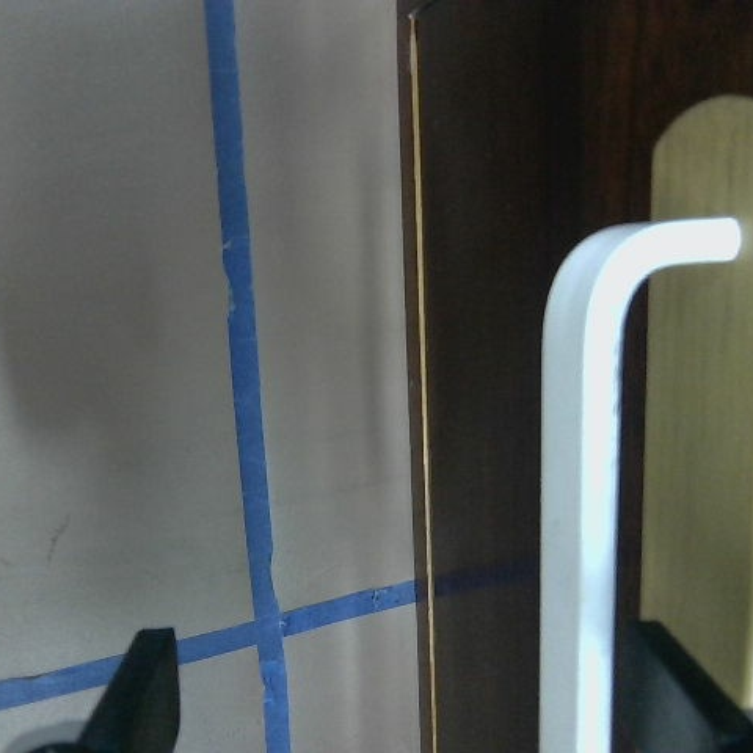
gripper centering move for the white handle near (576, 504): Right by 0.031 metres, then up by 0.038 metres.
